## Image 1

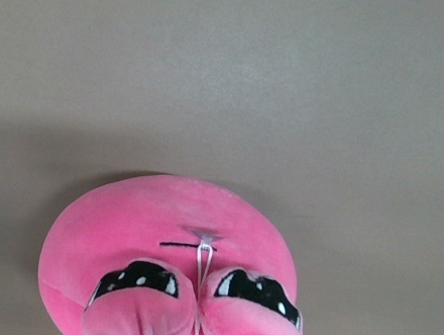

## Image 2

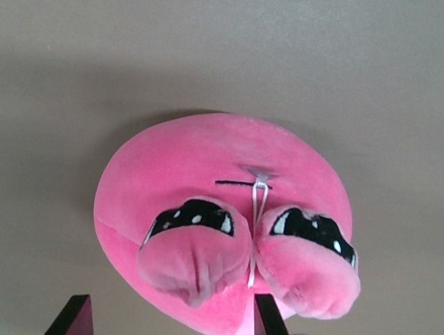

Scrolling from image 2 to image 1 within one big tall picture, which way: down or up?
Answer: up
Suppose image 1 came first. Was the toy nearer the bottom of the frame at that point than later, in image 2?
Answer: yes
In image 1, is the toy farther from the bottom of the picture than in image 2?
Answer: no
